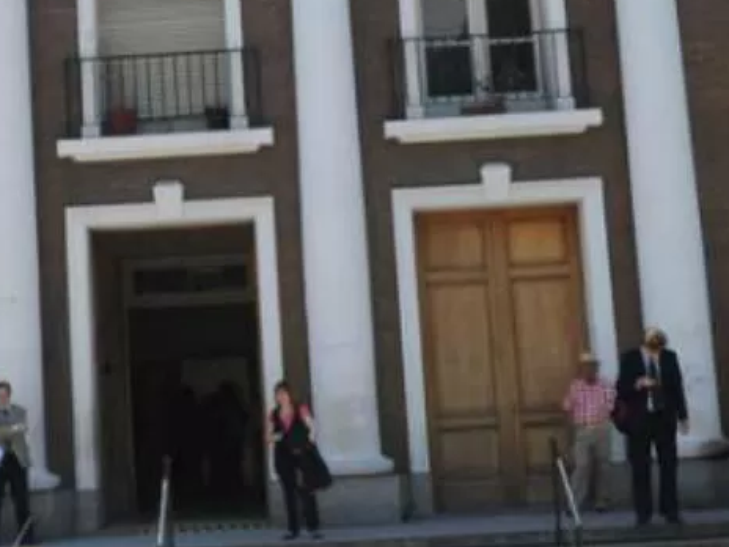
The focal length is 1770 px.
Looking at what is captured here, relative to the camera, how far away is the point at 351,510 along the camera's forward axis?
17533mm

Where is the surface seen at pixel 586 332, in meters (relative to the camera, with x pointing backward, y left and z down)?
(-18.54, -2.24, 0.59)

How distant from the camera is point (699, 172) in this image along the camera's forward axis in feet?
60.4

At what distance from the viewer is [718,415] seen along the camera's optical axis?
59.4ft

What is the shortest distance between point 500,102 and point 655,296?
254 cm

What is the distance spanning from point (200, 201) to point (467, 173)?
9.05ft

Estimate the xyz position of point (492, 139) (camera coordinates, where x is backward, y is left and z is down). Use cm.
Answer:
(-1844, -130, -139)

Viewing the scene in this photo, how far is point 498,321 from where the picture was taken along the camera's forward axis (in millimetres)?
18726

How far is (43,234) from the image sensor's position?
59.3 ft

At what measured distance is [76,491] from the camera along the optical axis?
17739 millimetres

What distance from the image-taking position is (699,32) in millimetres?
18564

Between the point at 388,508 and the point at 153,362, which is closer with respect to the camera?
the point at 388,508

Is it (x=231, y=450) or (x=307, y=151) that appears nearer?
(x=307, y=151)

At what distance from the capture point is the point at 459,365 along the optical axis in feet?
61.1

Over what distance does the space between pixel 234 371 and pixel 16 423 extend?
535cm

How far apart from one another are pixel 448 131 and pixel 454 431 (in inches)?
121

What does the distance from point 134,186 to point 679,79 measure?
18.5 ft

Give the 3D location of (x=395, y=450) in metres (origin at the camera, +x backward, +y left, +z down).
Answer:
(-18.06, -0.29, 1.76)

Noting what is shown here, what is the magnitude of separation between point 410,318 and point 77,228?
11.5 ft

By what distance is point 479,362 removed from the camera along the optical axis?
18.7 m
